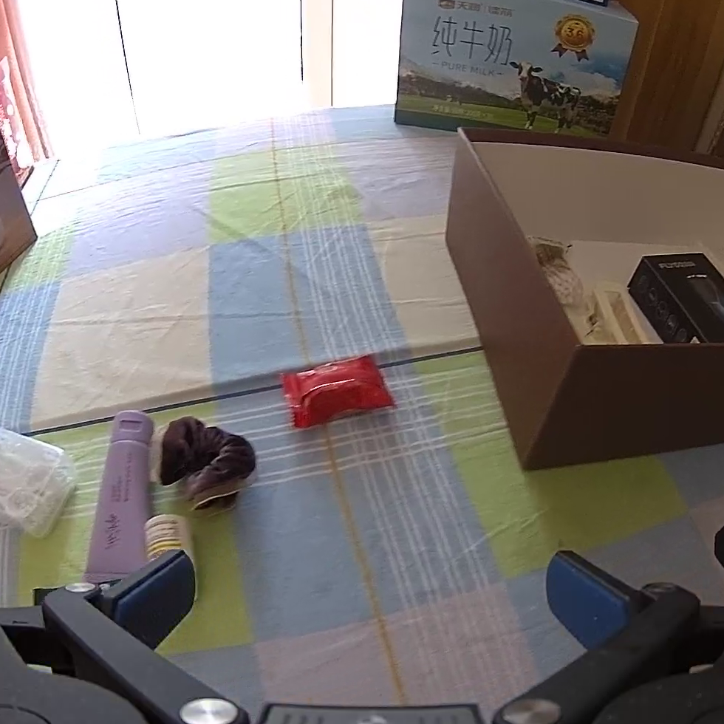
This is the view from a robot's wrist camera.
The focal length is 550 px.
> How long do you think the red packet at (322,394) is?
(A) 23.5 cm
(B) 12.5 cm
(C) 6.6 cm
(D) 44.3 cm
C
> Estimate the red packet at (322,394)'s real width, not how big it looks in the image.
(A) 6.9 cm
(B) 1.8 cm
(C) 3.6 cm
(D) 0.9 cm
C
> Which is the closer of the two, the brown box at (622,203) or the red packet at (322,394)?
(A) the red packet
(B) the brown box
A
